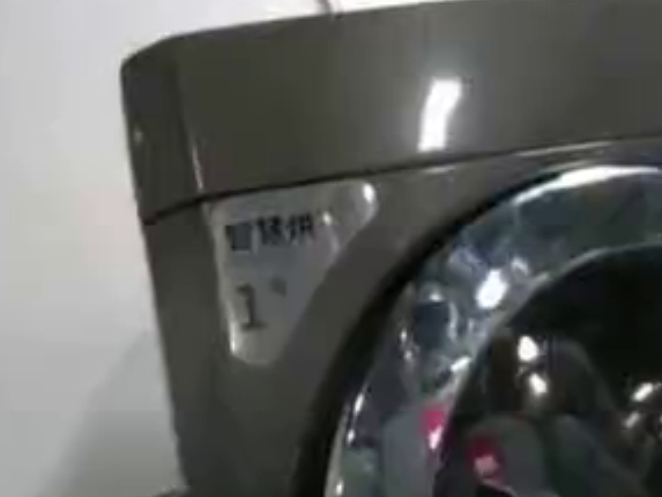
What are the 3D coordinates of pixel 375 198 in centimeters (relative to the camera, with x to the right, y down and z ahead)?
(3.1, -3.5, 55.7)

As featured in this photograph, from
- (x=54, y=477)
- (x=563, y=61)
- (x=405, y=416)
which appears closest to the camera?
(x=405, y=416)

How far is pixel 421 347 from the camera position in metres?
0.507

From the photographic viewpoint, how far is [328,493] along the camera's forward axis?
1.542 feet

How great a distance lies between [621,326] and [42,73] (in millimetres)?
970

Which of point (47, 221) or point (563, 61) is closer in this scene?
point (563, 61)

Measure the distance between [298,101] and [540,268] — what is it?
210 mm

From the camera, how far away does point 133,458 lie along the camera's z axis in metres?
1.066

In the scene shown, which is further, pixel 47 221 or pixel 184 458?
pixel 47 221

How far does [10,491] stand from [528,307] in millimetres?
807

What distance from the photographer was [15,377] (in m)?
1.061

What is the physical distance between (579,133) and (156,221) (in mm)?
329

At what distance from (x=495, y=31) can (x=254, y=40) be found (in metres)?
0.191

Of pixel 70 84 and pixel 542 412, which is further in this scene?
pixel 70 84

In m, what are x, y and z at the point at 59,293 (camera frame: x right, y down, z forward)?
(-0.400, 0.067, 1.109)

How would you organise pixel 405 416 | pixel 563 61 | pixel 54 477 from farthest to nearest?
pixel 54 477, pixel 563 61, pixel 405 416

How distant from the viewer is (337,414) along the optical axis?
19.34 inches

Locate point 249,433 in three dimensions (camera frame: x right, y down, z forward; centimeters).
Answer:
(-5.4, 12.2, 49.4)

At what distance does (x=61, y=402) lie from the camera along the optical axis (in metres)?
1.067

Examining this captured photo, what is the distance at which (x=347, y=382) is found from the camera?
0.500 meters

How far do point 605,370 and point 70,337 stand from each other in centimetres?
78.1

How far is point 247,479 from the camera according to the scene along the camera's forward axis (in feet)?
1.599

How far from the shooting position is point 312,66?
0.579 m
